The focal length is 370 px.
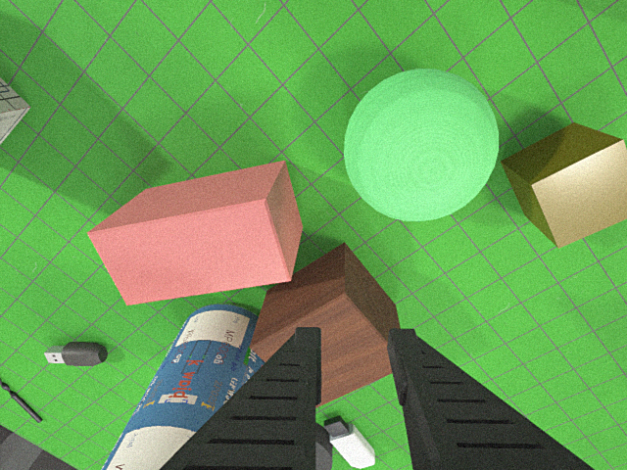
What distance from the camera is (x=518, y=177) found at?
14.4cm

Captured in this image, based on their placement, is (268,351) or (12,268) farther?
(12,268)

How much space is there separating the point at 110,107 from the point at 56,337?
5.92 inches

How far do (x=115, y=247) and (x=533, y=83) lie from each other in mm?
170

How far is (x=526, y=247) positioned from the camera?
0.18 m

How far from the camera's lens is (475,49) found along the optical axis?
14.1 cm

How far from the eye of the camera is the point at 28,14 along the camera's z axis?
146mm

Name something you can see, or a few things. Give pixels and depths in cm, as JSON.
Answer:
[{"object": "block", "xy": [340, 315], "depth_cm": 14.9}, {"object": "plug", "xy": [77, 353], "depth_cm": 21.6}, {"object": "USB stick", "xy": [350, 443], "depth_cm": 23.8}, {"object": "ball", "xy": [420, 145], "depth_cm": 10.8}, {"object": "can", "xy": [189, 386], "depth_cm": 15.1}]

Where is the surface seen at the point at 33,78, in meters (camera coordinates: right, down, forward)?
(-0.118, -0.066, 0.157)

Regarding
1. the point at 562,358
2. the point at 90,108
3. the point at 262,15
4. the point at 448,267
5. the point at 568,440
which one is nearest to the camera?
the point at 262,15

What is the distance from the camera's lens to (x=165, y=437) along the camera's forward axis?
0.13m

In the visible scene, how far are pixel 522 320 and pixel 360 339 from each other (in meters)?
0.10

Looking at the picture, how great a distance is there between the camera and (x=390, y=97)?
11.4 cm

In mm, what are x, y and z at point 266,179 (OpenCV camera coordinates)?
(-18, -21, 144)

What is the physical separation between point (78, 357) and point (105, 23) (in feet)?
0.58

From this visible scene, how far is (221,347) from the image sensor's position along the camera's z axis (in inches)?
6.79

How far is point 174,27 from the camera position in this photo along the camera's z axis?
145 mm

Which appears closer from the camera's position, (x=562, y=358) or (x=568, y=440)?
(x=562, y=358)
